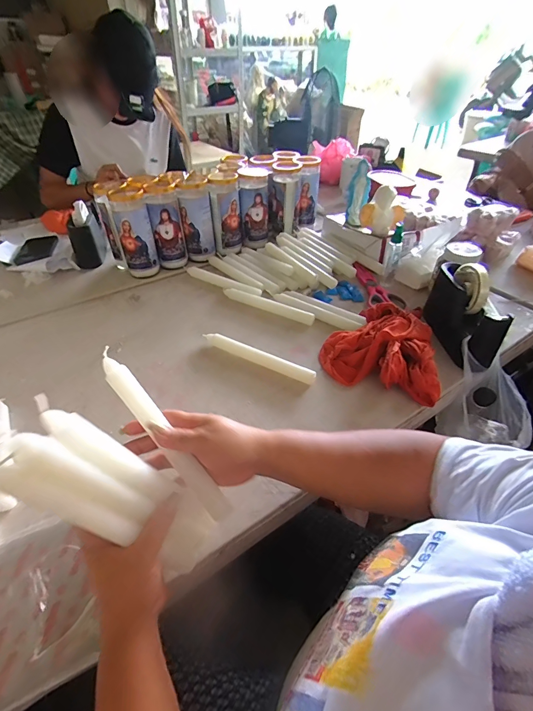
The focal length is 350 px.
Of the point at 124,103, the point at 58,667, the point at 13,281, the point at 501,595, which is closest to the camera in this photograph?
the point at 501,595

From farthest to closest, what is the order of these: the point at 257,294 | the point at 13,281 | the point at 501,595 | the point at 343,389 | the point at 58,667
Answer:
the point at 13,281 > the point at 257,294 > the point at 343,389 > the point at 58,667 > the point at 501,595

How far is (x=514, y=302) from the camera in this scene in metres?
0.764

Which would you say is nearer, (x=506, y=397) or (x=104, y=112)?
(x=506, y=397)

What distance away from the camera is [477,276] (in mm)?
597

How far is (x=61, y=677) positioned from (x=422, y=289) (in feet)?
2.738

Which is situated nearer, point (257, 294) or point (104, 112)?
point (257, 294)

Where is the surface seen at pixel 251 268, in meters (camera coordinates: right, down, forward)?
(-0.037, -0.209, 0.841)

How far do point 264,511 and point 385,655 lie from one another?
22.2 centimetres

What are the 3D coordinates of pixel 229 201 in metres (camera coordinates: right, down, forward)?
(-0.090, -0.375, 0.852)

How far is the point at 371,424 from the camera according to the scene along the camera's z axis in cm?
50.8

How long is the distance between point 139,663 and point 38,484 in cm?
16.4

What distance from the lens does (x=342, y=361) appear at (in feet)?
1.913

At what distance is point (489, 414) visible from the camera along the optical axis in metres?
0.603

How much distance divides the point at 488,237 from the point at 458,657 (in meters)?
0.975

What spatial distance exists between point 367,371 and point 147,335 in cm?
41.0

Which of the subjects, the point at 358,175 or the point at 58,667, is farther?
the point at 358,175

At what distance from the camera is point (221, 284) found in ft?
2.577

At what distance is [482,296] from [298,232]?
1.731 ft

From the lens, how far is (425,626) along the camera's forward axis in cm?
20.4

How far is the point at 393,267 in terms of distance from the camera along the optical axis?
794mm

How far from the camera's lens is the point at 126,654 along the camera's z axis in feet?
0.911

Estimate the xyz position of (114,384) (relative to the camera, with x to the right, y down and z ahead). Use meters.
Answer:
(-0.153, 0.029, 0.355)
